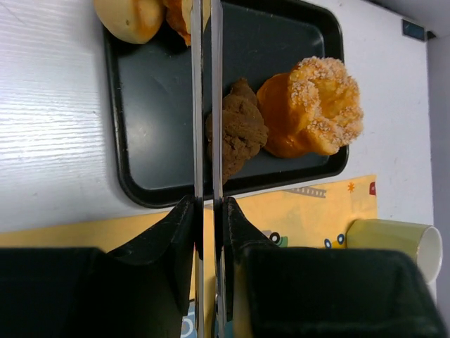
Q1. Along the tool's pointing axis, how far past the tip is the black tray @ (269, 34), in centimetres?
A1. ~29 centimetres

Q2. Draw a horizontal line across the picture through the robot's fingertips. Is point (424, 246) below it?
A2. yes

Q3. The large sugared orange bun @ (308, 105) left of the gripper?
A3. no

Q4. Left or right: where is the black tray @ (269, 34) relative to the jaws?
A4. right

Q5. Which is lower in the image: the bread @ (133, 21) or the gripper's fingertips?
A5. the gripper's fingertips

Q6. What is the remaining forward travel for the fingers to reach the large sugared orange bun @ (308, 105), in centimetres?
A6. ~15 centimetres

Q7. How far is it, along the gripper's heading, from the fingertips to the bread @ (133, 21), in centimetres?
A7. ~14 centimetres

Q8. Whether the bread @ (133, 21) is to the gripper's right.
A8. no

